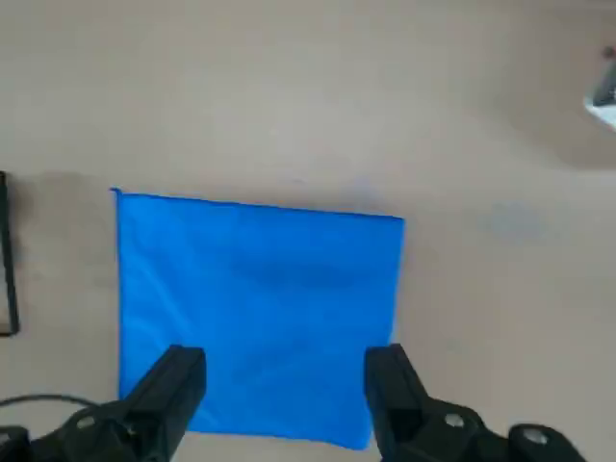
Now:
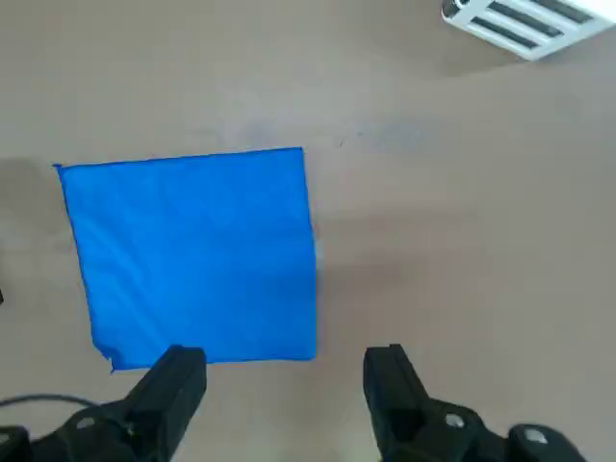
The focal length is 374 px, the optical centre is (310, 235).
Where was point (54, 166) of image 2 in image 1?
[112, 191]
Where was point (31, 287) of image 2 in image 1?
[56, 320]
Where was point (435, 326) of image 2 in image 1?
[501, 429]
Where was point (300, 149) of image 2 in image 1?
[403, 220]
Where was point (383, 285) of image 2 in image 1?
[456, 378]
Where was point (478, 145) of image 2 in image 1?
[591, 248]
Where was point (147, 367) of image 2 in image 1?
hidden
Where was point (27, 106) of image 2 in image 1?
[95, 115]
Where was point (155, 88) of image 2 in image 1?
[250, 121]
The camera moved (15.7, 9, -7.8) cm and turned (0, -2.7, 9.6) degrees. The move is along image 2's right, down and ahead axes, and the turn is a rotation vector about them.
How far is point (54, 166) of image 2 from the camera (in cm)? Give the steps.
Match in image 1: (112, 191)
Lens distortion: small
Corrected for the turn = (112, 191) rotated by (0, 2.7, -9.6) degrees = (130, 223)
Disparity in x = 130 - 54 = 76 px
Pixels from centre = 130 - 310 = -180 px
Depth = (focal length * move right - pixels from centre * move ahead) / disparity = (374 * 15.7 - (-180) * (-7.8)) / 76 = (5871.8 - 1404) / 76 = 4467.8 / 76 = 58.8 cm
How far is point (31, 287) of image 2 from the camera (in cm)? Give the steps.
Match in image 1: (56, 320)
Lens distortion: small
Corrected for the turn = (56, 320) rotated by (0, 2.7, -9.6) degrees = (98, 356)
Disparity in y = 356 - 287 = 69 px
Pixels from centre = 356 - 235 = 121 px
Depth = (focal length * move down - pixels from centre * move ahead) / disparity = (374 * 9 - 121 * (-7.8)) / 69 = (3366 - (-943.8)) / 69 = 4309.8 / 69 = 62.5 cm
